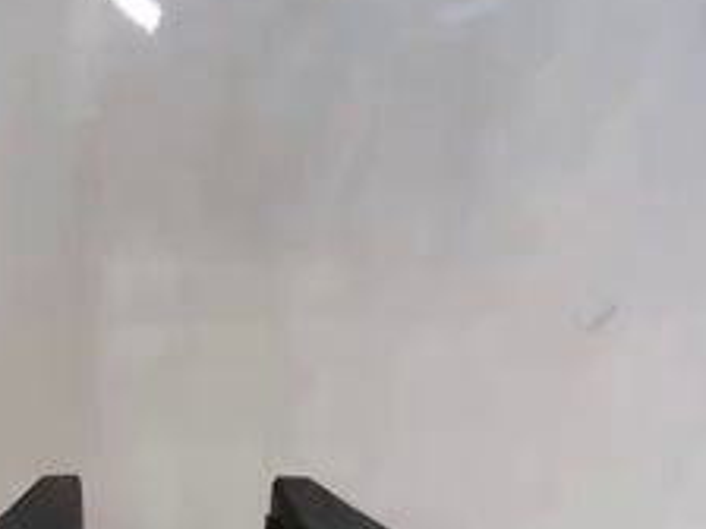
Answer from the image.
1. I'd like the distance from the camera to pixel 663,363. (Unit: cm) Answer in a sentence.
The depth of pixel 663,363 is 27.3 cm.
2. What's the z-distance of pixel 386,385 from the camera in cm? Answer in a sentence.
The z-distance from the camera to pixel 386,385 is 26.1 cm.
3. distance camera pixel 143,14
(Unit: cm) Answer in a sentence.
In camera coordinates, pixel 143,14 has a depth of 29.2 cm.
